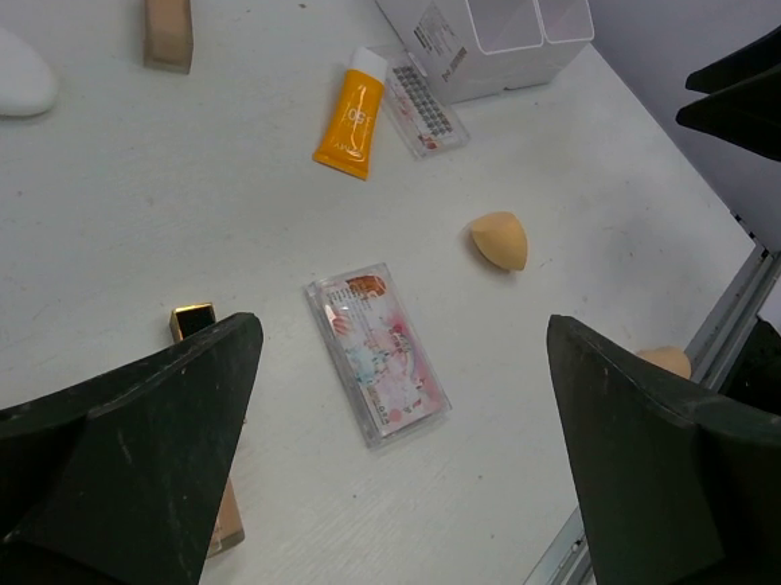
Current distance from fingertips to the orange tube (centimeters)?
29.9 centimeters

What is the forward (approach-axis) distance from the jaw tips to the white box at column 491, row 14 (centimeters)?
42.5 centimeters

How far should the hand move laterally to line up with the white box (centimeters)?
7.0 centimeters right

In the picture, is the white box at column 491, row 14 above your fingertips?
yes

